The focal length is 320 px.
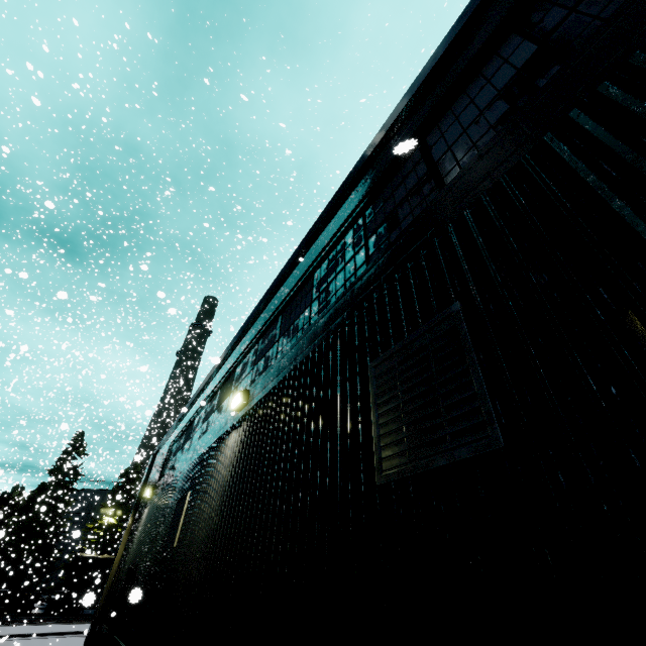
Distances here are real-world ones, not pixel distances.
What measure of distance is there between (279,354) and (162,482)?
342 inches

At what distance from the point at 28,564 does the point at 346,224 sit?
4591cm

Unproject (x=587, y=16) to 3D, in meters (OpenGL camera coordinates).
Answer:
(2.00, 2.31, -2.44)

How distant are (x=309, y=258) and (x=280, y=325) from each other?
1466mm

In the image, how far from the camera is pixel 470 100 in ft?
11.2

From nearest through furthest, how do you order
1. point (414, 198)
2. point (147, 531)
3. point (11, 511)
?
point (414, 198) → point (147, 531) → point (11, 511)

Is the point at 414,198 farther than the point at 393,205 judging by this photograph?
No

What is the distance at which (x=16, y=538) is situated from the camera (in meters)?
38.3

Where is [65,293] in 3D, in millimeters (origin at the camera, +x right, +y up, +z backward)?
(-4822, 557, -6039)

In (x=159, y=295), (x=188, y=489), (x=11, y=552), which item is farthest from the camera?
(x=11, y=552)

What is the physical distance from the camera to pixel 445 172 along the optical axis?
10.9ft

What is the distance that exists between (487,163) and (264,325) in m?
5.31

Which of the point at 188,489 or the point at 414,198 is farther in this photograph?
the point at 188,489

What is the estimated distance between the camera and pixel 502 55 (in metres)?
3.23

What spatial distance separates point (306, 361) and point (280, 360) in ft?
3.40

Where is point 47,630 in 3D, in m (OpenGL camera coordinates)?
(-20.13, -22.50, -23.64)

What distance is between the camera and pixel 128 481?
4356 centimetres

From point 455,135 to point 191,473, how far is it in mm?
8376

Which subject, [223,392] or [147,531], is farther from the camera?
[147,531]

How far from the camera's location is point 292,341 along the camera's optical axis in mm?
5449

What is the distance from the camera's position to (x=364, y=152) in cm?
484

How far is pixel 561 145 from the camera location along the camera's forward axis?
2.03 m

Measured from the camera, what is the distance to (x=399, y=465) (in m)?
2.18
